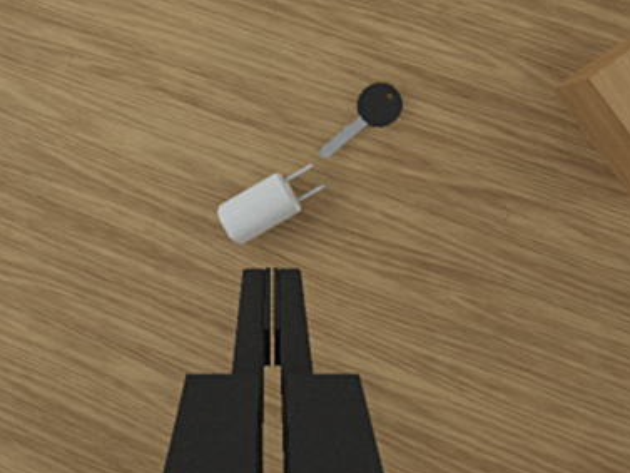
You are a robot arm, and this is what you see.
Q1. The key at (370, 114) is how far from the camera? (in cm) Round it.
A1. about 23 centimetres

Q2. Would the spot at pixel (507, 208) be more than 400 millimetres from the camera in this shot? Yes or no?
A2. no

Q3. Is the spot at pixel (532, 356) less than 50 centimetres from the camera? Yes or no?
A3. yes

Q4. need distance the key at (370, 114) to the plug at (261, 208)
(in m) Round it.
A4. about 0.08 metres

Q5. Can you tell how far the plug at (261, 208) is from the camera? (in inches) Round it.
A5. about 9 inches

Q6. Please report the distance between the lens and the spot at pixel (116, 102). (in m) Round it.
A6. about 0.23 metres

